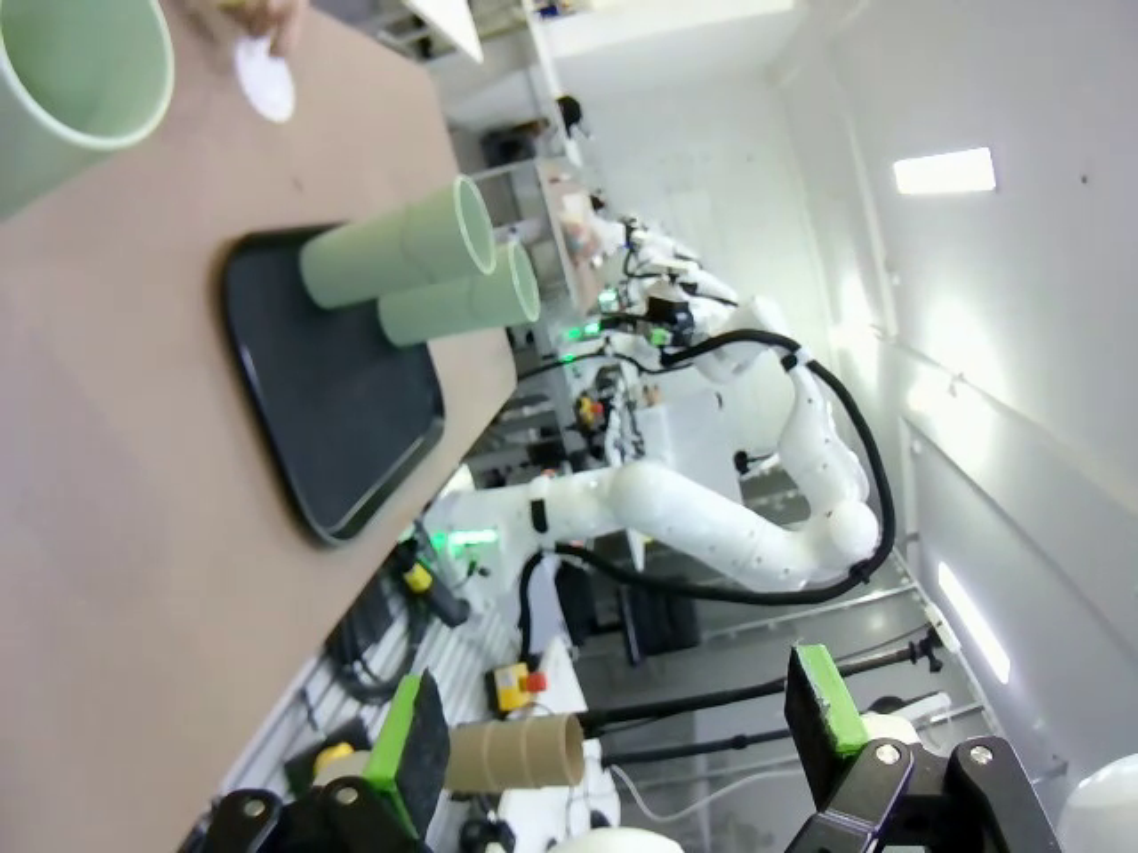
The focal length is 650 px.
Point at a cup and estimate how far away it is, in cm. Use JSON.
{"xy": [432, 240], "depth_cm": 50.5}
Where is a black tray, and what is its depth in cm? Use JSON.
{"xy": [349, 404], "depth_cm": 57.7}
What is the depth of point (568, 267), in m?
2.318
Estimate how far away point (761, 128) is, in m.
4.383
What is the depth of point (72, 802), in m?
0.208
